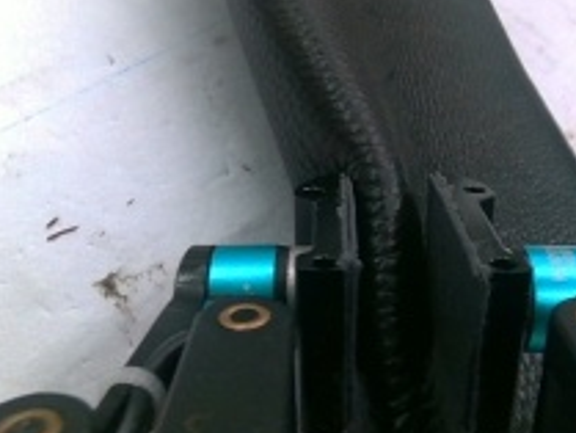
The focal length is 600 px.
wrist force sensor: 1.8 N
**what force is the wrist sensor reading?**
1.8 N

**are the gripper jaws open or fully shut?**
open, with a gap between them

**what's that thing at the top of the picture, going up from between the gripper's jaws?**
it's a black leather-look item with a stitched seam, maybe a case or pouch.

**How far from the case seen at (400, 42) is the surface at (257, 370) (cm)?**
12.5

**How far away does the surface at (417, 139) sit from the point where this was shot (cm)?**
14.1

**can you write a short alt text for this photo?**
a robot gripper with blue metallic parts reaches around the stitched edge of a black leathery item on a pale, marked surface.

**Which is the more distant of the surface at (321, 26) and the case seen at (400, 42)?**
case seen at (400, 42)

